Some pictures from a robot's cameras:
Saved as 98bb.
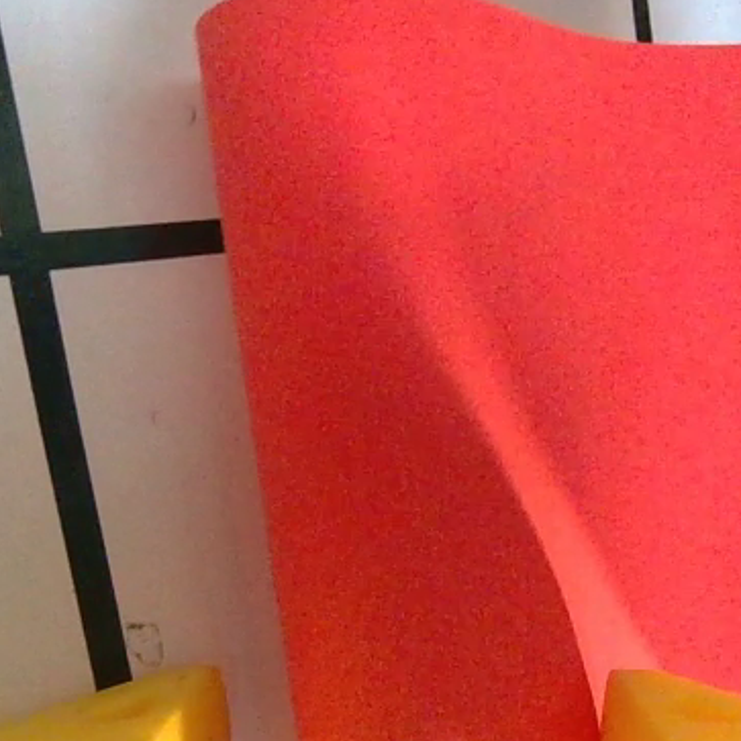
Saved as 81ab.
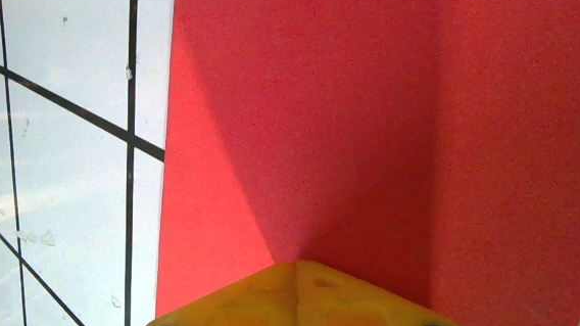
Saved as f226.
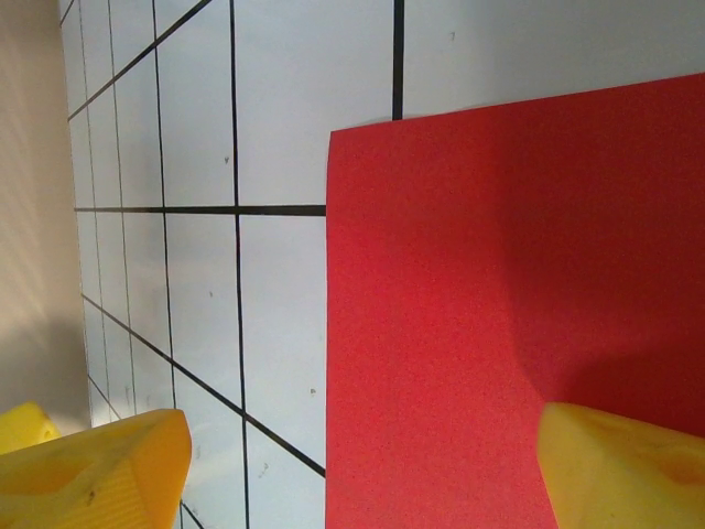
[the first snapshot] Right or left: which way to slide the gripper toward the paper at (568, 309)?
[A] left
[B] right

B

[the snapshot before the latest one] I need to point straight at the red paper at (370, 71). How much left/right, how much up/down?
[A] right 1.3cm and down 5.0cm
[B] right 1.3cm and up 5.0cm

B

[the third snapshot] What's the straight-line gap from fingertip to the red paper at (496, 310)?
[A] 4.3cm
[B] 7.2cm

A

